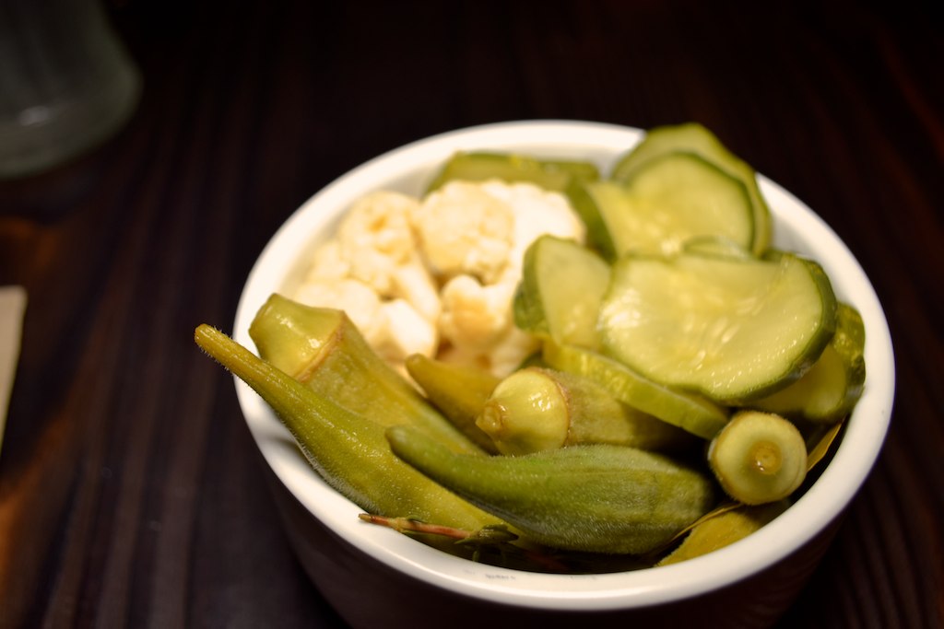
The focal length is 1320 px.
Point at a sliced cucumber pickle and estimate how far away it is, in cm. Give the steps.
Location: (718, 321)
Edge pixels: (599, 320), (833, 323)
Size in the image = √((833 − 599)² + (323 − 320)²) = 234 px
Real size ≈ 4.3 cm
Distance = focal length × real size / size in the image = 1320 × 4.3 / 234 = 24.3 cm
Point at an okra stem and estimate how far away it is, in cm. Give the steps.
Location: (758, 458)
Edge pixels: (708, 448), (805, 466)
Size in the image = √((805 − 708)² + (466 − 448)²) = 99 px
Real size ≈ 1.7 cm
Distance = focal length × real size / size in the image = 1320 × 1.7 / 99 = 22.7 cm
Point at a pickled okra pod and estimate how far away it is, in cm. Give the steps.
Location: (572, 492)
Edge pixels: (393, 448), (707, 511)
Size in the image = √((707 − 393)² + (511 − 448)²) = 320 px
Real size ≈ 5.5 cm
Distance = focal length × real size / size in the image = 1320 × 5.5 / 320 = 22.7 cm
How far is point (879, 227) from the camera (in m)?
0.36
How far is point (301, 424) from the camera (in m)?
0.23
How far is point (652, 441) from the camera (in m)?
0.24
